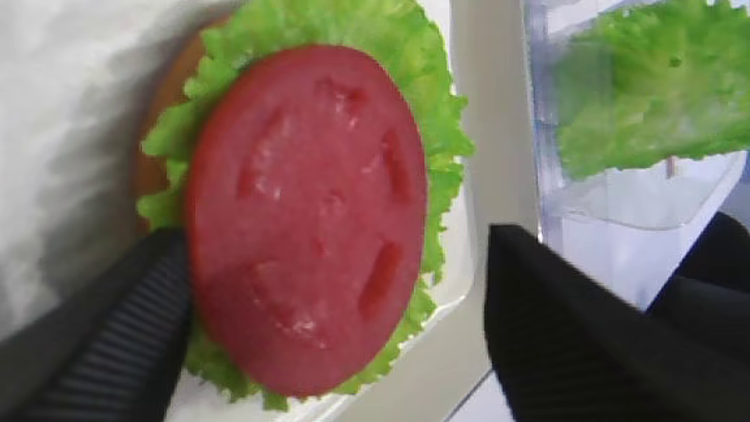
(1) Give the horizontal offset in the image from the fingertips to the red tomato slice at [305, 211].
Solution: Left 0.8 cm.
(2) How far in front of the tool tip does the red tomato slice at [305, 211] sit along the gripper's axis, ignoring sideways offset?
Solution: About 3.0 cm.
